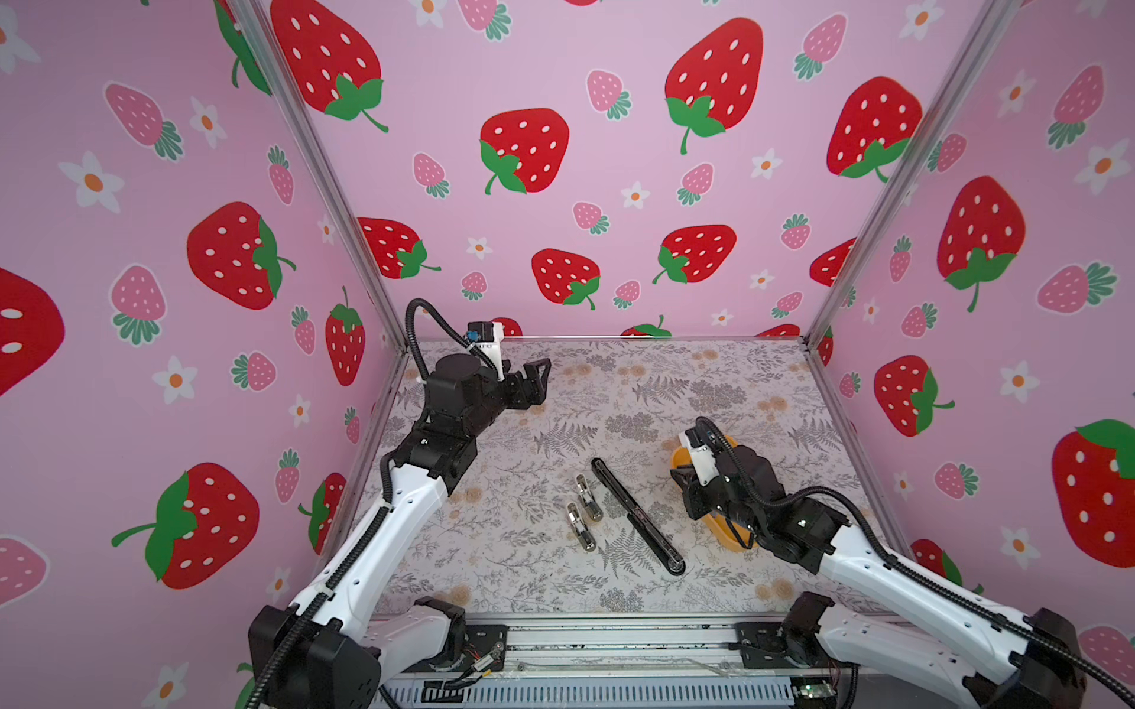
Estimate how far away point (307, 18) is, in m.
0.712
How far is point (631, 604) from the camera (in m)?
0.806
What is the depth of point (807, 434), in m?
1.043
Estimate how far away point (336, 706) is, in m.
0.390
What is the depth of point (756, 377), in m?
1.157
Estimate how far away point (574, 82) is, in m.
0.795
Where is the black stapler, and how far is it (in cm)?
(642, 526), 87.3 cm
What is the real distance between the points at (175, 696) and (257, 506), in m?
0.260
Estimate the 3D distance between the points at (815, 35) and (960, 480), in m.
0.821
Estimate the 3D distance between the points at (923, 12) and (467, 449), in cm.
101.2
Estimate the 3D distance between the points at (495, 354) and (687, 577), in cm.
56.4
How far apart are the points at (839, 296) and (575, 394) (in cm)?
74.1
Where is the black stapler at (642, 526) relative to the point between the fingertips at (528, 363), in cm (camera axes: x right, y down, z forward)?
21.7, 32.6, 11.6
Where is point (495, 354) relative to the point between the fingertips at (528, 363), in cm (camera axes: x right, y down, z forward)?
-3.6, -0.8, -10.0
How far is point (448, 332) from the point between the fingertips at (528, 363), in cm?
17.7
